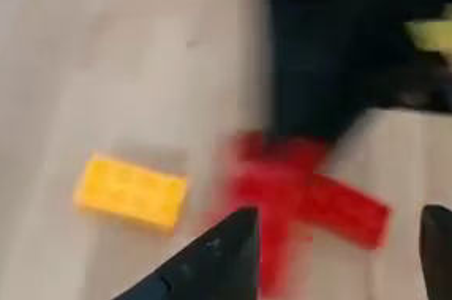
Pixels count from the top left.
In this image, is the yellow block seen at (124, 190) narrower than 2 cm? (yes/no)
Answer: No
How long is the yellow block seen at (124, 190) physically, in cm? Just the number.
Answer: 6
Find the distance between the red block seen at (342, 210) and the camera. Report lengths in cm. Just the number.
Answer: 36
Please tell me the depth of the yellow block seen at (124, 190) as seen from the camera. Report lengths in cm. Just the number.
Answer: 33
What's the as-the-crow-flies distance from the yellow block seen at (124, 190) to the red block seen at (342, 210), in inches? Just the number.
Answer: 6
